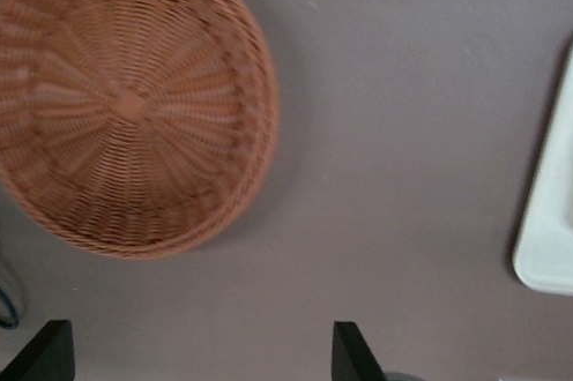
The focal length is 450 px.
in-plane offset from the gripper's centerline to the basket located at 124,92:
10.2 cm to the left and 9.5 cm up
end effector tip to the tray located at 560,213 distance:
43.3 cm
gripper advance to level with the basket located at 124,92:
30.3 cm
